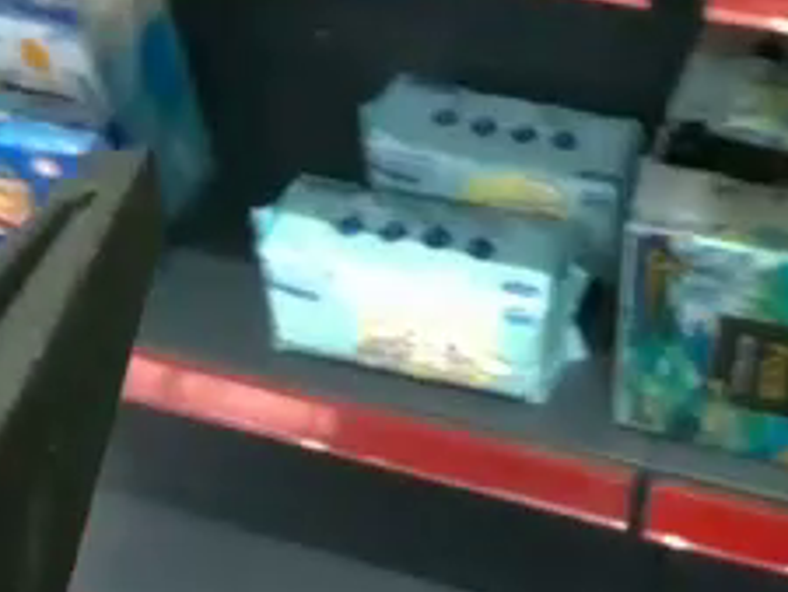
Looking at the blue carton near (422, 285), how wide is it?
Approximately 11.9 cm.
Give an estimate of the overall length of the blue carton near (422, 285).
I make the blue carton near (422, 285) about 20.9 cm.
